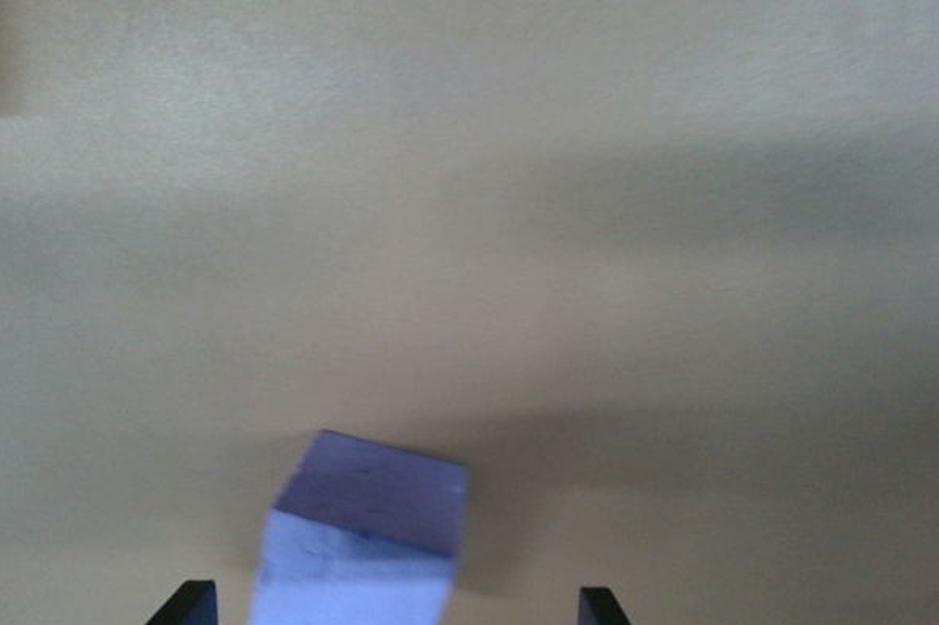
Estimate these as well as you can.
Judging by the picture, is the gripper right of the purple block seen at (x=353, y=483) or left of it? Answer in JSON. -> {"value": "right"}
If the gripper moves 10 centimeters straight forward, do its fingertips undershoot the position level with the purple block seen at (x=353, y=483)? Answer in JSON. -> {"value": false}
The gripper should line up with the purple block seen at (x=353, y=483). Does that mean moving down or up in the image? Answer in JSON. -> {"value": "up"}
